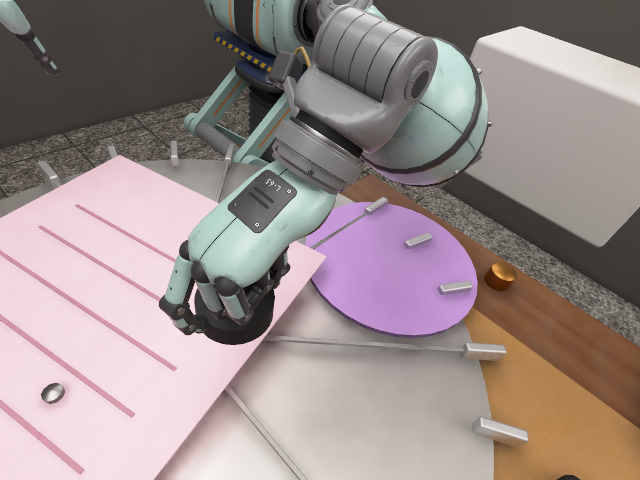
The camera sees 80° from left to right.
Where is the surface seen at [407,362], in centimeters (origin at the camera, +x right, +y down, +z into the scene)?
(12.2, 17.1, 53.7)

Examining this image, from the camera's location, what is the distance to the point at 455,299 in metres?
0.613

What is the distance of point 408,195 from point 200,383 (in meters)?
1.835

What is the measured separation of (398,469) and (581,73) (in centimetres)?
73.0

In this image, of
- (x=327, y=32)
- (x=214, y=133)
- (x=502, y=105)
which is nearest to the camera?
(x=327, y=32)

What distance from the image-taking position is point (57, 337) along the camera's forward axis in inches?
17.75

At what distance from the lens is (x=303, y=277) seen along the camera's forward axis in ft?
1.819

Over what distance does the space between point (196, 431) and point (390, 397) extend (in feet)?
0.788

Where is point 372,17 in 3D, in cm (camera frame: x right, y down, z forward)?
(3.3, -13.9, 24.0)

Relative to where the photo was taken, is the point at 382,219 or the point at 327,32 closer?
the point at 327,32

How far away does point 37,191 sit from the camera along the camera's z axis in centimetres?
67.0

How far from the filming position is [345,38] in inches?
9.40

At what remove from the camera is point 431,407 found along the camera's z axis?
0.496m

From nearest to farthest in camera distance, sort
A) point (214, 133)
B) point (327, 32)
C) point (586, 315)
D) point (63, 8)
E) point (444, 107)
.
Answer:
point (327, 32) < point (444, 107) < point (586, 315) < point (214, 133) < point (63, 8)

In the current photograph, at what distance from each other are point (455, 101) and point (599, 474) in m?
0.497

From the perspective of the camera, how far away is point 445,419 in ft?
1.601

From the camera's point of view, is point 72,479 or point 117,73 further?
point 117,73

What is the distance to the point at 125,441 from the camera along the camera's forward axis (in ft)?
1.257

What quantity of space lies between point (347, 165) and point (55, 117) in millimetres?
2309

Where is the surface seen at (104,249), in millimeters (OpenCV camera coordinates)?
(-308, 14, 550)

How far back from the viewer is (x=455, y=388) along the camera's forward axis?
20.47 inches

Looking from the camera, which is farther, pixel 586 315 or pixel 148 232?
pixel 586 315

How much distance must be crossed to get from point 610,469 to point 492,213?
1.723m
